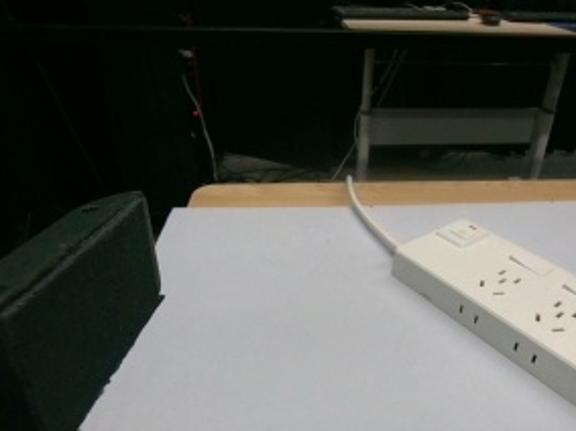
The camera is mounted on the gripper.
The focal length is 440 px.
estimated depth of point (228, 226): 0.43 meters.
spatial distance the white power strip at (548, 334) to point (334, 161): 1.82 meters.
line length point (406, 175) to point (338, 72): 0.57 meters.
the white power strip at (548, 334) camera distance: 0.25 meters.
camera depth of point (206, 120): 2.15 meters.
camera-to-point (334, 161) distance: 2.04 meters.
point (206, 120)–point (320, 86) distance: 0.59 meters.
